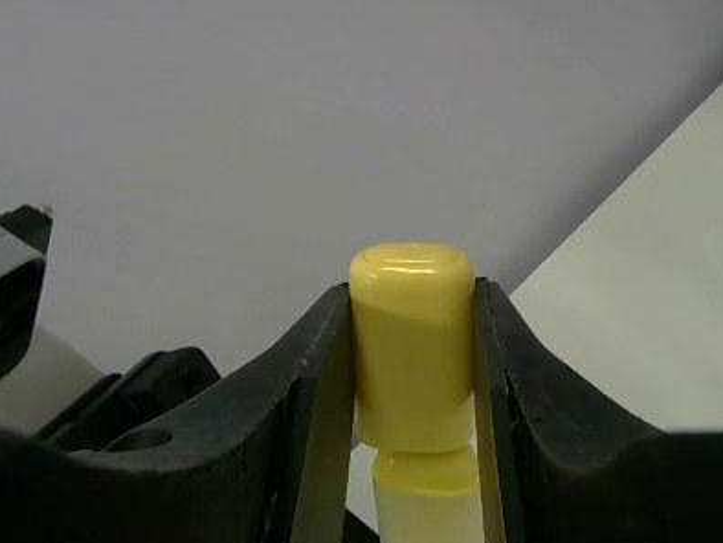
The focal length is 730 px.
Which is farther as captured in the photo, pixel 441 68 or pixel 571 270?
pixel 571 270

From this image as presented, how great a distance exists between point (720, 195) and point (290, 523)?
1.871 feet

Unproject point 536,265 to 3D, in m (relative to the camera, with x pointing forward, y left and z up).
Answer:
(0.670, -0.165, 0.006)

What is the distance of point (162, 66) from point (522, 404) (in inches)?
18.80

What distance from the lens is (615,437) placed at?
73 millimetres

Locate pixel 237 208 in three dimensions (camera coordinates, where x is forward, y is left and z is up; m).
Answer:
(0.567, 0.094, 0.049)

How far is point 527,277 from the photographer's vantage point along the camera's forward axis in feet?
2.202

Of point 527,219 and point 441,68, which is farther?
point 527,219

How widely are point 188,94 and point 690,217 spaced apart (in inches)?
15.87

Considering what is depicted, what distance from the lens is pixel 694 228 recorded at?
1.827ft

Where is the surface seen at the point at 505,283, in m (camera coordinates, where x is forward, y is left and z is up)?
(0.670, -0.134, -0.011)

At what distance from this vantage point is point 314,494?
9.6 centimetres

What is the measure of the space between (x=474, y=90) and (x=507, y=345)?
0.505 meters

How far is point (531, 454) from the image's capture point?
6.8 cm

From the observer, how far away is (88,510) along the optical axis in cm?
4.5

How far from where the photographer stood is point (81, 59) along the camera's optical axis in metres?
0.491

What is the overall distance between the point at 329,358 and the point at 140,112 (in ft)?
1.481

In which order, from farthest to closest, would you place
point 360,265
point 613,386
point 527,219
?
point 527,219 > point 613,386 > point 360,265

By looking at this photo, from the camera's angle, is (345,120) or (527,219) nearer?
(345,120)

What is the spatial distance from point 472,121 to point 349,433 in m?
0.498

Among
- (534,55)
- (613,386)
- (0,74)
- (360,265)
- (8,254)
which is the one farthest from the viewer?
(534,55)

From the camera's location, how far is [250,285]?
598 mm

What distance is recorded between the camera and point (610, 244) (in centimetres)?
61.2
